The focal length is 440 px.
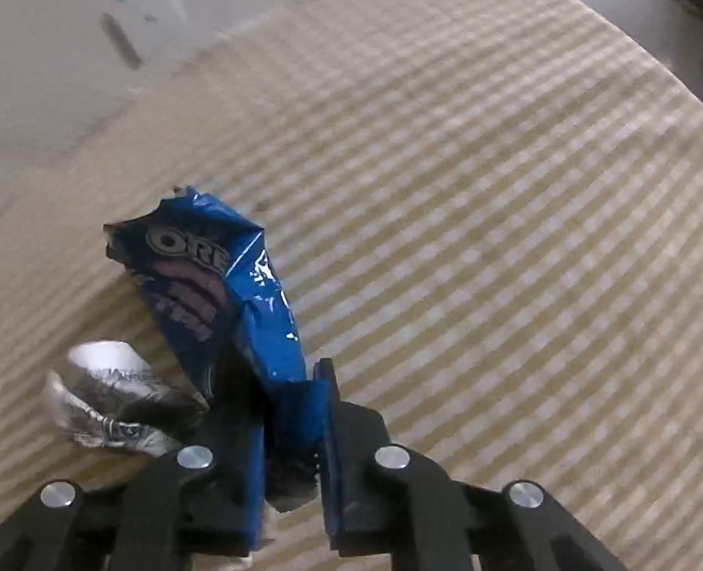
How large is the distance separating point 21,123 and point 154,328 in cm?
40.8

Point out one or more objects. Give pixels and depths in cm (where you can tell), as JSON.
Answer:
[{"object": "blue Oreo wrapper", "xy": [215, 285]}, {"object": "striped mat", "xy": [501, 213], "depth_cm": 16.0}]

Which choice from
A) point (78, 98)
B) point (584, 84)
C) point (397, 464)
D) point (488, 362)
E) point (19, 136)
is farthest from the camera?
point (78, 98)

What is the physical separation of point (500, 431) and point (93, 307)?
17.2cm

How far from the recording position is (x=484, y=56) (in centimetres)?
18.7

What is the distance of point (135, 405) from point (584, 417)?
0.143 meters

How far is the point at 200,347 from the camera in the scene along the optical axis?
4.73 inches

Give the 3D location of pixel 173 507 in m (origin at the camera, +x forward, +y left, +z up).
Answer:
(0.062, 0.028, -0.038)

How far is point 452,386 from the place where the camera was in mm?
141

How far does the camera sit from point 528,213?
6.21 inches

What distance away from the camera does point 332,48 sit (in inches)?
7.97

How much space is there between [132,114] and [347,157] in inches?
5.13

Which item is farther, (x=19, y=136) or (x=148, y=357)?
(x=19, y=136)

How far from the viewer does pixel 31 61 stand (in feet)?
1.102

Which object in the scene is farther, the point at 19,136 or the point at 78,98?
the point at 78,98

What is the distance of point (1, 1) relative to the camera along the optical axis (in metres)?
0.263

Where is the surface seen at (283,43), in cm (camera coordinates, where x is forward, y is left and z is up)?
(20.9, 3.3, 13.1)

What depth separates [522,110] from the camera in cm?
17.4
